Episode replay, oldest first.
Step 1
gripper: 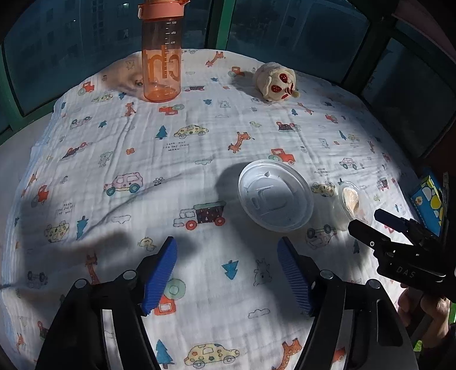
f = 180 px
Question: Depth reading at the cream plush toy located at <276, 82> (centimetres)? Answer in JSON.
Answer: {"answer_cm": 30.5}

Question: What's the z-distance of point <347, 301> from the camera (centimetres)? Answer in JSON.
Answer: {"answer_cm": 5.9}

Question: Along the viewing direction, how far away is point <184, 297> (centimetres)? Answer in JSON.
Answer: {"answer_cm": 13.7}

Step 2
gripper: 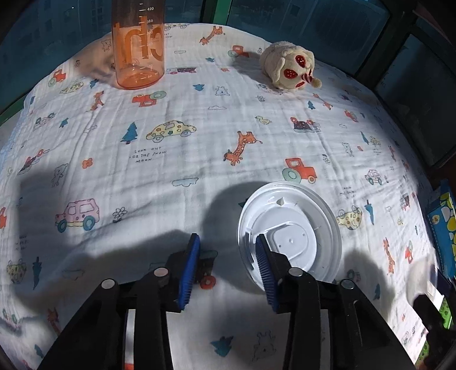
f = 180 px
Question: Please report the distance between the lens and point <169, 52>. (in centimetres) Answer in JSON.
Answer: {"answer_cm": 25.4}

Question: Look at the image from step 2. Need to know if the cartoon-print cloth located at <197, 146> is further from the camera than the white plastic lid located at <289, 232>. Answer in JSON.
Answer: {"answer": true}

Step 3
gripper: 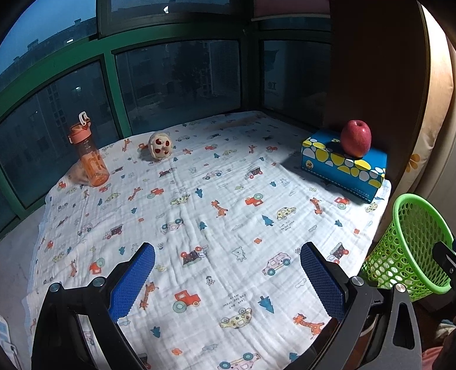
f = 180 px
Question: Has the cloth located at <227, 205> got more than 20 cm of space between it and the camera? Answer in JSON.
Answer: {"answer": true}

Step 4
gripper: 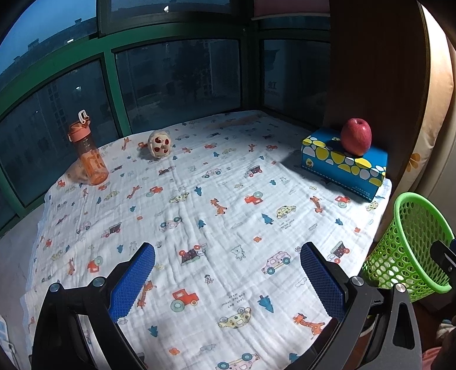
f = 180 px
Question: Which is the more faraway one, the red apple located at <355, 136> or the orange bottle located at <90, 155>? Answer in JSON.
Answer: {"answer": "orange bottle"}

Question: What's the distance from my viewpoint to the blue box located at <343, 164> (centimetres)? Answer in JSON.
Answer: {"answer_cm": 34.8}

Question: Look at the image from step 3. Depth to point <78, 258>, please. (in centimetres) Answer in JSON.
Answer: {"answer_cm": 27.2}

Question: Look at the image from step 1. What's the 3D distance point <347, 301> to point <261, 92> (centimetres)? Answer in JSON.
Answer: {"answer_cm": 40.7}

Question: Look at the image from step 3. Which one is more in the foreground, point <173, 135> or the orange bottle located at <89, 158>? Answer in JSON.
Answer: {"answer": "orange bottle located at <89, 158>"}

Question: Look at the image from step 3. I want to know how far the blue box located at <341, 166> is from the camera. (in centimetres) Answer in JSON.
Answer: {"answer_cm": 35.7}

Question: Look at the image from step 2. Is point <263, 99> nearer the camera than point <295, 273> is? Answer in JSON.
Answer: {"answer": false}

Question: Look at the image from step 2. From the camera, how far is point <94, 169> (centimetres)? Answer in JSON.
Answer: {"answer_cm": 13.6}

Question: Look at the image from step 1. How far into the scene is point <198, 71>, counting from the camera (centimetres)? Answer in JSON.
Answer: {"answer_cm": 36.7}

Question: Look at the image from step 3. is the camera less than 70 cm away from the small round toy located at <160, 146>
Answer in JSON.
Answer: {"answer": true}

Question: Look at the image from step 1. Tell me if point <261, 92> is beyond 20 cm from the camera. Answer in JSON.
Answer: {"answer": true}

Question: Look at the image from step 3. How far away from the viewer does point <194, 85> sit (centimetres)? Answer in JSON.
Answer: {"answer_cm": 67.4}

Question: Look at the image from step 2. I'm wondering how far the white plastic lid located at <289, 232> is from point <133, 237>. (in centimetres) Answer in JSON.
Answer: {"answer_cm": 12.2}

